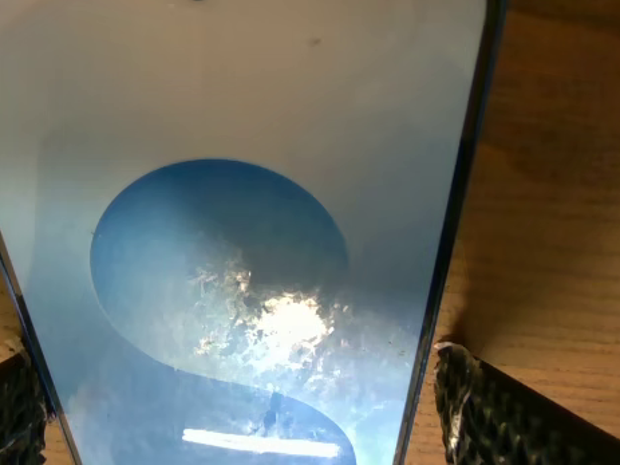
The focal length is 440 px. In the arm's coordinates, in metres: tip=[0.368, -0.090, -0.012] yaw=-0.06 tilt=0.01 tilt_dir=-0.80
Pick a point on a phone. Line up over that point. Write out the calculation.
Phone: pixel (214, 129)
Where the gripper would land: (248, 378)
Gap right in the image ≈ -0.005 m
Gap up in the image ≈ 0.056 m
Image right, in the arm's axes = (cos(yaw), sin(yaw)) = (cos(-0.06), sin(-0.06)) = (0.998, -0.060)
Image up, in the arm's axes = (-sin(yaw), cos(yaw)) = (0.060, 0.998)
Move = gap right · image right + gap up · image up = -0.005 · (0.998, -0.060) + 0.056 · (0.060, 0.998) = (-0.002, 0.056) m
Goal = tip + move = (0.368, -0.090) + (-0.002, 0.056) = (0.366, -0.034) m
Length of the move = √((-0.002)² + 0.056²) = 0.056 m
Already lined up (within 0.02 m)? 0.056 ≥ 0.02, so no
